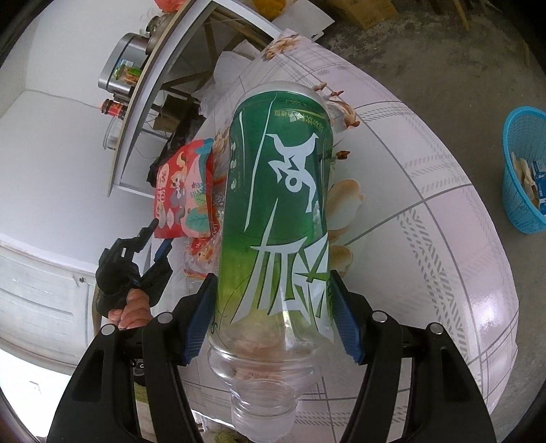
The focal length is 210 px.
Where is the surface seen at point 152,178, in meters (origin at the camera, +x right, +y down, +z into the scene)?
(-0.742, -0.301, 1.154)

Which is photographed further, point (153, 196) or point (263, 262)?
point (153, 196)

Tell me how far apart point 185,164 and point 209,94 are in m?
1.019

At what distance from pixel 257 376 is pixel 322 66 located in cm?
29.5

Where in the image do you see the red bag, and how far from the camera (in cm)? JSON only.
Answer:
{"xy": [184, 191], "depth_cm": 26.3}

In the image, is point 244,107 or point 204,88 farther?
point 204,88

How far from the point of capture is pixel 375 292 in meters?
0.104

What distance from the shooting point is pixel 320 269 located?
95 millimetres

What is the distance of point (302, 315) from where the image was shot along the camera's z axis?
0.088 metres

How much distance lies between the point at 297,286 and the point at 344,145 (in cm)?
11.0

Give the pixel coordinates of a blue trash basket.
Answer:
(526, 170)

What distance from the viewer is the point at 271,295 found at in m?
0.089

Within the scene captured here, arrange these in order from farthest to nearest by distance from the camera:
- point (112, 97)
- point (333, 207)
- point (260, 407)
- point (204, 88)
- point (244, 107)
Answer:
point (204, 88) > point (112, 97) > point (333, 207) > point (244, 107) > point (260, 407)

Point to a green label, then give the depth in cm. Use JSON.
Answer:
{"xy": [278, 211], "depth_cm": 9.7}

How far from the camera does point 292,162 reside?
9.9 cm

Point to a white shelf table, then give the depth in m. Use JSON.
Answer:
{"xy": [160, 68], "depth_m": 0.503}

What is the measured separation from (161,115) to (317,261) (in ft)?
5.850

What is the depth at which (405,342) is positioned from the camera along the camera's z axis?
0.063 m

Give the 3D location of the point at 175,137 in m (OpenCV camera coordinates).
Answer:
(-0.523, -0.484, 1.003)

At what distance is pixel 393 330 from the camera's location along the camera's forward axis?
6.4cm

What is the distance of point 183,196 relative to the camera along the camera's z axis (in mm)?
265
